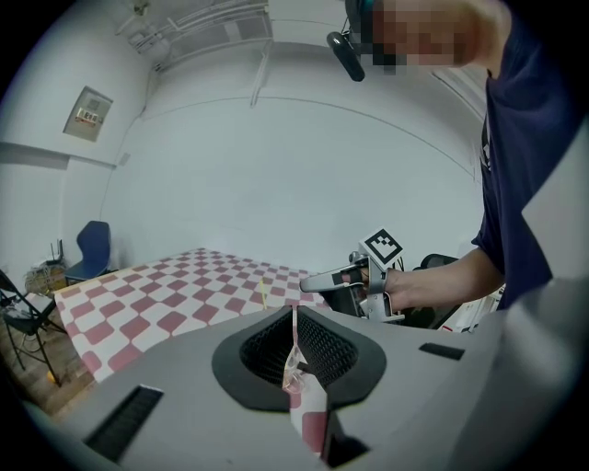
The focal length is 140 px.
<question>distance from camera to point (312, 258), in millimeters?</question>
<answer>1015 millimeters</answer>
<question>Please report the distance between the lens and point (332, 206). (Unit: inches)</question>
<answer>38.3 inches</answer>
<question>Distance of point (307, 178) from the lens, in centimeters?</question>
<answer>95.8 centimeters</answer>
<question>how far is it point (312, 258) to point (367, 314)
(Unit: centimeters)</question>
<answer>82.3 centimeters</answer>
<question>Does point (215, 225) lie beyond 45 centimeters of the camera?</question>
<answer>yep</answer>
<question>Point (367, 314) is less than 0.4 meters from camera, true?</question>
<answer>yep</answer>
